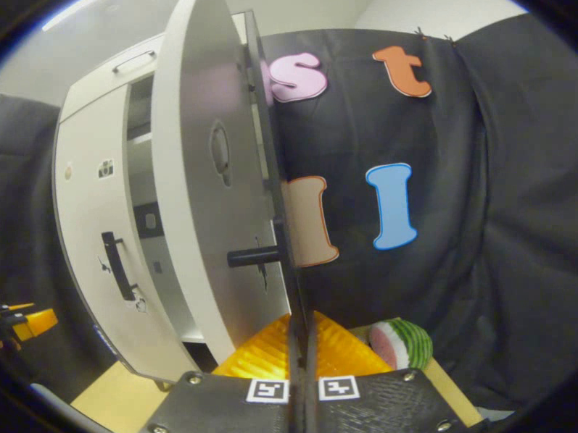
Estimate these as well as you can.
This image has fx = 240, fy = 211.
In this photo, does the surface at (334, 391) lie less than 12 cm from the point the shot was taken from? yep
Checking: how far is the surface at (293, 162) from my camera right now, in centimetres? 63.2 cm
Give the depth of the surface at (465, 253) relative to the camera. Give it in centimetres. 61.1 cm
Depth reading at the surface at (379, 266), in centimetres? 66.1 cm
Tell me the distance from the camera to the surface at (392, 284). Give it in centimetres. 66.7 cm
